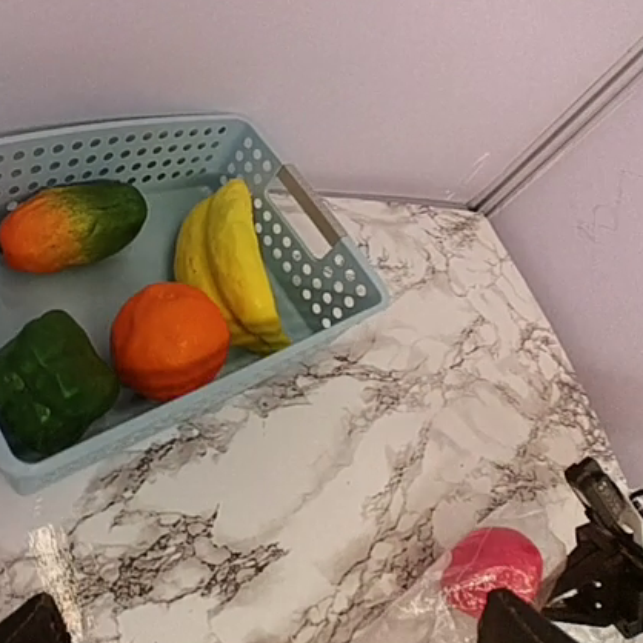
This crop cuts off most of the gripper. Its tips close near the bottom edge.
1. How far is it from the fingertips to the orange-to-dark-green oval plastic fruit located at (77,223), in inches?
11.7
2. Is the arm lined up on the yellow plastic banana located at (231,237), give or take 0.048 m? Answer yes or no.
Yes.
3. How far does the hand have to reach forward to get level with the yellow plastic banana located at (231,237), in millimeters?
292
